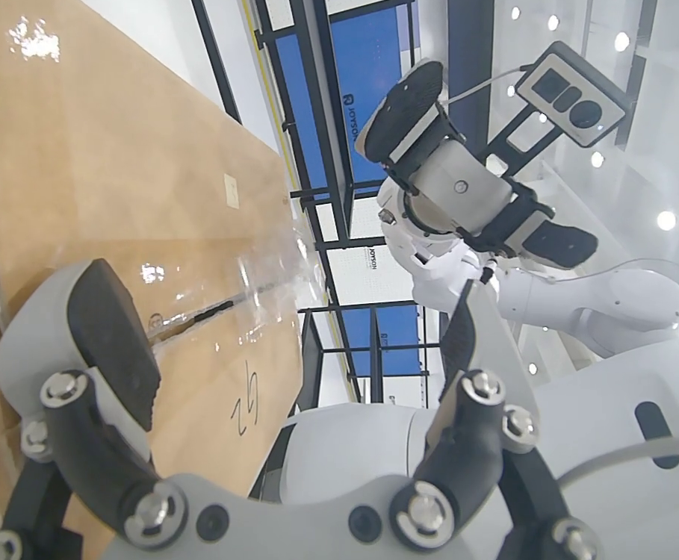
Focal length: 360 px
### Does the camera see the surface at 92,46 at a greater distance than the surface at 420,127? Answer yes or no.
no

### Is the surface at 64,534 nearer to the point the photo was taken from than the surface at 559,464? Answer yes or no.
yes

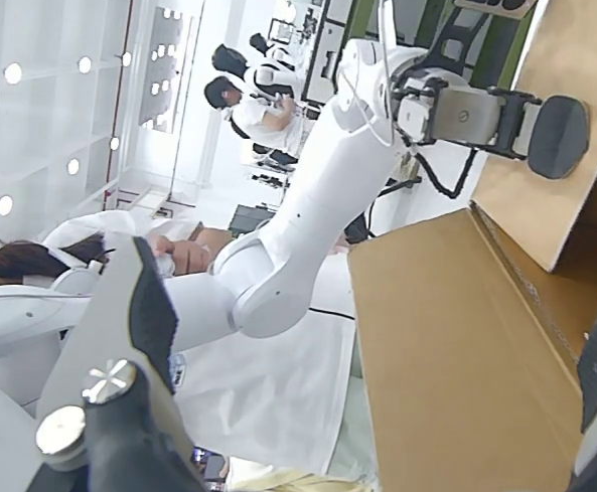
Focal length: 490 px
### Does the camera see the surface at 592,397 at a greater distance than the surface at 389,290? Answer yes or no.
no

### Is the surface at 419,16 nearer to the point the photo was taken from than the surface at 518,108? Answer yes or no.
no

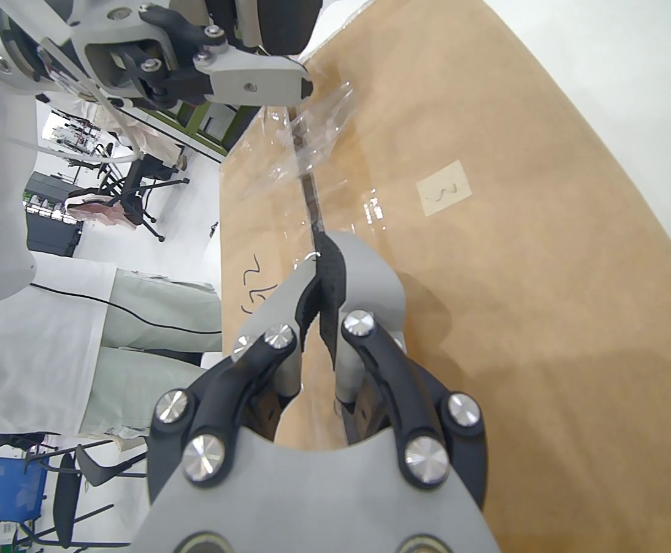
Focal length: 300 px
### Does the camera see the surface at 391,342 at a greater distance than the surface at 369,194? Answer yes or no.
no

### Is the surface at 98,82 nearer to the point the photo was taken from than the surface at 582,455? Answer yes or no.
no

